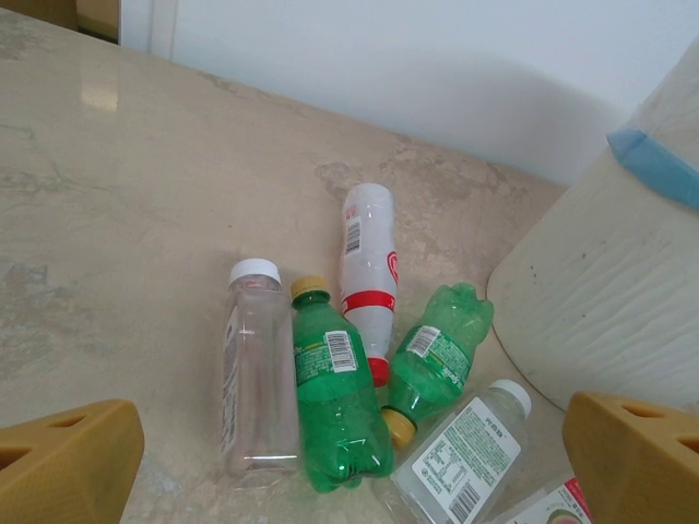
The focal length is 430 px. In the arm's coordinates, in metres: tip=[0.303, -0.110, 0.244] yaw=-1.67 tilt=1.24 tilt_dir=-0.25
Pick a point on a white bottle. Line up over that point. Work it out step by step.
White bottle: at (368, 273)
Going straight down, the gripper lands: below the image
Offset right in the image ≈ 0.094 m
Offset up in the image ≈ 0.214 m
Image right, in the arm's axes = (cos(yaw), sin(yaw)) = (cos(-1.67), sin(-1.67)) = (-0.099, -0.995)
Image up, in the arm's axes = (-sin(yaw), cos(yaw)) = (0.995, -0.099)
Move = offset right × image right + offset up × image up = 0.094 × (-0.099, -0.995) + 0.214 × (0.995, -0.099) = (0.204, -0.115) m
New position = tip + move = (0.303, -0.110) + (0.204, -0.115) = (0.507, -0.225) m
Distance to move = √(0.204² + (-0.115)²) = 0.234 m
Already lined up (within 0.02 m)? 0.234 ≥ 0.02, so no
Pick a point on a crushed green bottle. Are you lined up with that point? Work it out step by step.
Crushed green bottle: at (437, 355)
Going straight down, the gripper lands: below the image
Offset right in the image ≈ 0.151 m
Offset up in the image ≈ 0.141 m
Image right, in the arm's axes = (cos(yaw), sin(yaw)) = (cos(-1.67), sin(-1.67)) = (-0.099, -0.995)
Image up, in the arm's axes = (-sin(yaw), cos(yaw)) = (0.995, -0.099)
Move = offset right × image right + offset up × image up = 0.151 × (-0.099, -0.995) + 0.141 × (0.995, -0.099) = (0.125, -0.164) m
New position = tip + move = (0.303, -0.110) + (0.125, -0.164) = (0.428, -0.274) m
Distance to move = √(0.125² + (-0.164)²) = 0.206 m
Lined up (within 0.02 m)? 0.206 ≥ 0.02, so no
